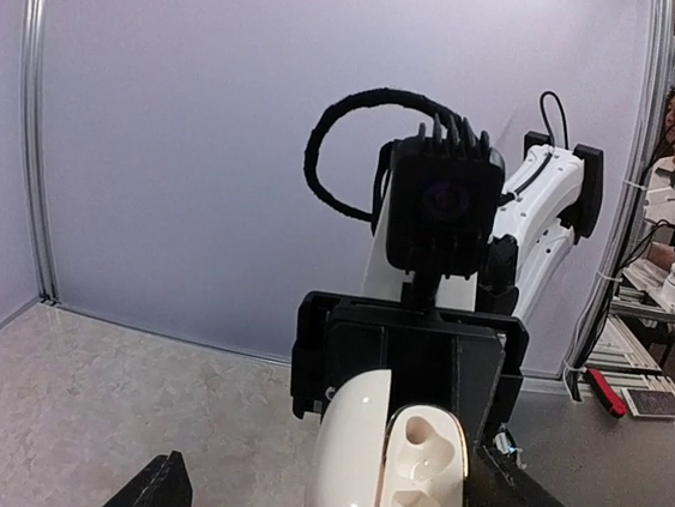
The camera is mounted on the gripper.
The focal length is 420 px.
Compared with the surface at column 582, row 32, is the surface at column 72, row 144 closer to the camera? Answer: no
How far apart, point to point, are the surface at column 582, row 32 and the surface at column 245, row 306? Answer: approximately 68.1 cm
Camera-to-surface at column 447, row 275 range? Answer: approximately 15.7 cm
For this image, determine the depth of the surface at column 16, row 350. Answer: approximately 53.9 cm
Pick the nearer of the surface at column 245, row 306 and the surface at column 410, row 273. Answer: the surface at column 410, row 273
